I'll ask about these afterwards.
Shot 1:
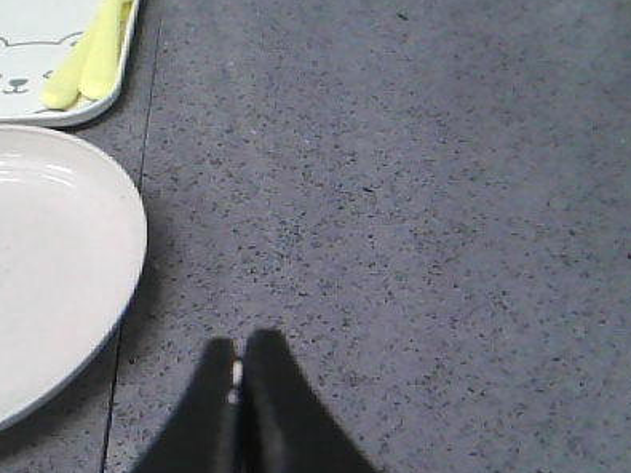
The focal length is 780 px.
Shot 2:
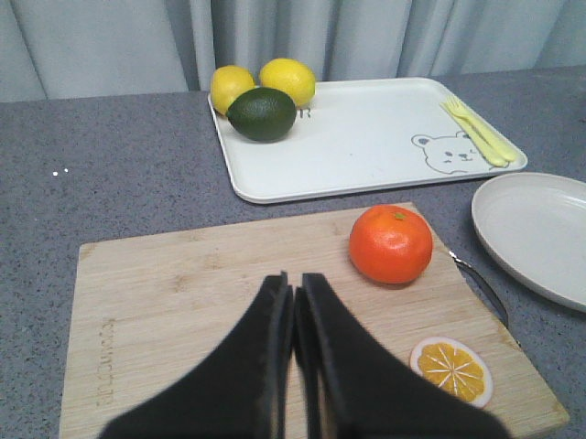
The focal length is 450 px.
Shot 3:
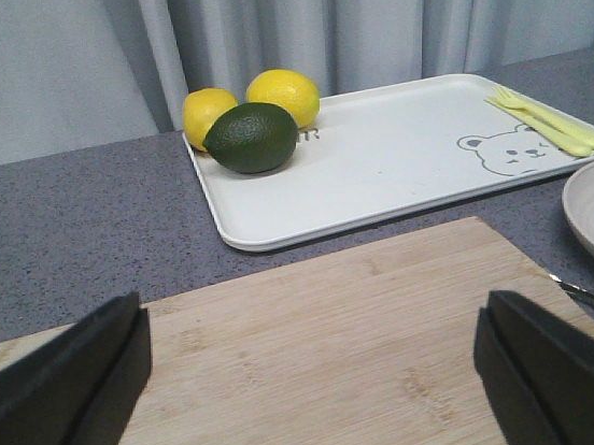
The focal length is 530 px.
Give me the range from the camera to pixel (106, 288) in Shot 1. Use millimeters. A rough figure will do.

360 millimetres.

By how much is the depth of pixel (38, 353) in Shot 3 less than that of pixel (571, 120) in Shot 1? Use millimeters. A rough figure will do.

377 millimetres.

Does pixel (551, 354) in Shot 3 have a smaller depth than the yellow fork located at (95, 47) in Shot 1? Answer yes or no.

Yes.

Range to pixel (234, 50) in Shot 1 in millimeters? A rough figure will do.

514 millimetres.

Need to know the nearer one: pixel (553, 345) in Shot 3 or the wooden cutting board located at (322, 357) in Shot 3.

Pixel (553, 345) in Shot 3.

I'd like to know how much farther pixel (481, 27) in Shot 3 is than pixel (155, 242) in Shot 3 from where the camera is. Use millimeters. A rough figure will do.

279 millimetres.

